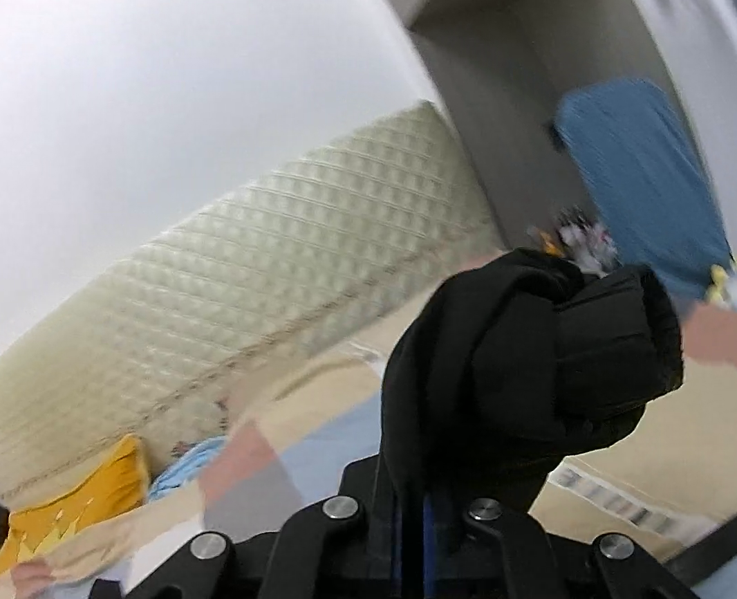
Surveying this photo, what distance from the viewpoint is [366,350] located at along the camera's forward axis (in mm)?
760

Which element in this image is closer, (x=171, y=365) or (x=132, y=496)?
(x=132, y=496)

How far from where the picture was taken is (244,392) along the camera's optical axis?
0.919 m

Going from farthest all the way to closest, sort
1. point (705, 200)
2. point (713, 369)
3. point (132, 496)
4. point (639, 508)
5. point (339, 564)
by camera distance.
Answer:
point (132, 496), point (705, 200), point (713, 369), point (639, 508), point (339, 564)

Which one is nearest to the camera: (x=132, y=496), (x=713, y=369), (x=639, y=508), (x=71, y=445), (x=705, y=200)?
(x=639, y=508)

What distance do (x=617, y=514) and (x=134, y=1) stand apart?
159.8 cm

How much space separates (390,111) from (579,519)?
106.9 centimetres

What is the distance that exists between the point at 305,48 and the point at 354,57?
141 millimetres

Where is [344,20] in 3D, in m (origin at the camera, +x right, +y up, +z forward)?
(-0.088, 0.812, 1.050)

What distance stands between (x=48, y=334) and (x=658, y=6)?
5.723 feet

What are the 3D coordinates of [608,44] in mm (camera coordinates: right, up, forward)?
(576, 647, 796)

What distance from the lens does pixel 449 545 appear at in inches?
2.68

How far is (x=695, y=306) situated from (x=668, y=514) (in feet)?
1.143

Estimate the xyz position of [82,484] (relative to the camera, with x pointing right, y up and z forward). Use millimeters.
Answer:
(-751, -459, 840)

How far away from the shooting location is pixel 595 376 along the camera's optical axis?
0.089m

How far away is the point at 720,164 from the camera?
71.6cm

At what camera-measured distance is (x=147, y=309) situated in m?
0.956

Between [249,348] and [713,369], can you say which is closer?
[713,369]

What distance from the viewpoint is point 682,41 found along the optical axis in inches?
26.33

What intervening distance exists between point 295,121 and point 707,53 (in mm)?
1115

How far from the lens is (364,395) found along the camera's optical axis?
68.4 cm

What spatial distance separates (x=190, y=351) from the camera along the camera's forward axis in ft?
3.185

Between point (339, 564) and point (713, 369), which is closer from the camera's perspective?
point (339, 564)
